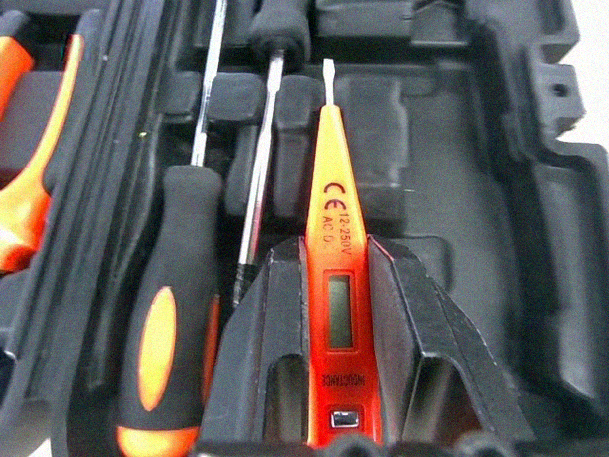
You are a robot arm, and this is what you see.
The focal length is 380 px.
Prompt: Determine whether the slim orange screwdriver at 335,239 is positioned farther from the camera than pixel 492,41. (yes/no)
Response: no

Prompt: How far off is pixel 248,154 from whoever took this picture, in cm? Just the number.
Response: 12.6

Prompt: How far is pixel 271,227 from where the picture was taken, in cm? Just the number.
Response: 12.6

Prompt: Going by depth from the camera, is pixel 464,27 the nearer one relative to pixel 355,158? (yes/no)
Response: no

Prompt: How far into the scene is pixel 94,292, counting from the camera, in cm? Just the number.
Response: 10.5

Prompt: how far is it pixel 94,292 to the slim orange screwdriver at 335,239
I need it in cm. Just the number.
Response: 6.9

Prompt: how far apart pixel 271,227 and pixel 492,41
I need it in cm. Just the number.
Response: 10.1

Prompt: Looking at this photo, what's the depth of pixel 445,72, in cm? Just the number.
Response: 14.6

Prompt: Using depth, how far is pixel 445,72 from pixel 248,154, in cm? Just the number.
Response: 8.4

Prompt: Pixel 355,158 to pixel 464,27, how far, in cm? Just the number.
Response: 7.4

